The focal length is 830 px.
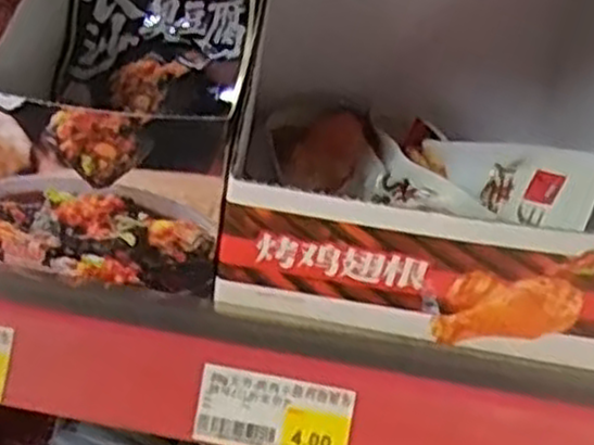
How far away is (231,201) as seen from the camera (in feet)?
1.036

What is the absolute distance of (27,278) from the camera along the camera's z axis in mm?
338

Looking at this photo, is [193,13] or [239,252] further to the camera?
[193,13]

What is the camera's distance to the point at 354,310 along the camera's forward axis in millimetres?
345

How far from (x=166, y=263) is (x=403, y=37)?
19.3 cm

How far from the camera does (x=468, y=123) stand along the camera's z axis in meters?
0.464

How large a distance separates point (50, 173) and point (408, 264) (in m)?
0.142

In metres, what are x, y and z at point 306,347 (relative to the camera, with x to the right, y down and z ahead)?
(0.003, 0.051, 0.349)

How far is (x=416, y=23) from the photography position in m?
0.440

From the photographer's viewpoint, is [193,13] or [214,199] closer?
[214,199]

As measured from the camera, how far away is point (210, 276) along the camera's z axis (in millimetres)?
336

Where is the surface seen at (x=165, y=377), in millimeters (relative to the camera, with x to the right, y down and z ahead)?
(-54, 63, 339)

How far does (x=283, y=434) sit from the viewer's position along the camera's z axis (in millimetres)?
341

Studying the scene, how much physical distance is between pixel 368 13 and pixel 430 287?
17.0 centimetres

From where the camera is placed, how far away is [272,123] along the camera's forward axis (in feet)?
1.505

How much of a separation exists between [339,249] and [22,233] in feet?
0.416

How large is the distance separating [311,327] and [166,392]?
0.065 meters

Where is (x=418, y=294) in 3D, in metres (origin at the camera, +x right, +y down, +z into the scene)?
(0.047, 0.028, 0.336)

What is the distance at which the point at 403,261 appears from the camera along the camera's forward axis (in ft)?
1.075

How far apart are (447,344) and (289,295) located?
0.067 m
